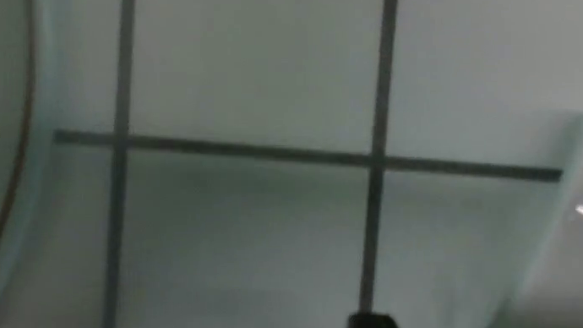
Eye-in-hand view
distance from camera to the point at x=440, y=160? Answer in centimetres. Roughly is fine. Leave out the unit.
16
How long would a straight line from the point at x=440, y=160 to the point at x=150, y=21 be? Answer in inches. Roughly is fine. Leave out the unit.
3
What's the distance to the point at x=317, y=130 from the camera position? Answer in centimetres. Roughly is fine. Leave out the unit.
16
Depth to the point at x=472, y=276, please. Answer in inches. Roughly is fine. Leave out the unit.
6
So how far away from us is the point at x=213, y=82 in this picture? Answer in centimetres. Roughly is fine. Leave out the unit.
16
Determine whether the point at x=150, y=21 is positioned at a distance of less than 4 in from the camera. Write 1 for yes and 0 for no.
0
